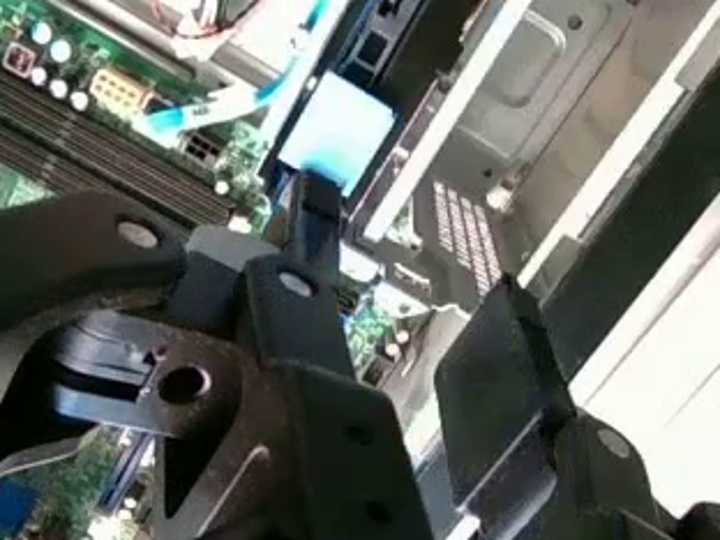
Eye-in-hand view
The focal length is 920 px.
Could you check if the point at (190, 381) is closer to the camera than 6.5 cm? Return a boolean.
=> false
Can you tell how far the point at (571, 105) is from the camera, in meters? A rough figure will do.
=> 0.39 m
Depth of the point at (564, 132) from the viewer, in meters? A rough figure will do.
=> 0.38 m
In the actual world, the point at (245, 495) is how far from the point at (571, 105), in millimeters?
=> 326 mm
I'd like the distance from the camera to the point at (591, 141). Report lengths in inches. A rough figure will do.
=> 13 in
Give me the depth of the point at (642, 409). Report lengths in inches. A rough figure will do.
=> 17 in
